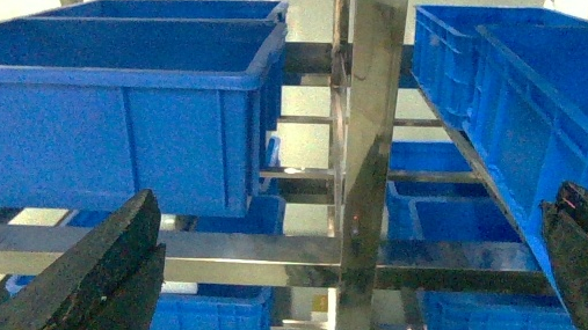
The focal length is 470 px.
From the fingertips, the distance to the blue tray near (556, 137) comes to 40.6 centimetres.
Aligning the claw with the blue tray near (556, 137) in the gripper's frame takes 21.9 centimetres to the right and 18.5 centimetres down.
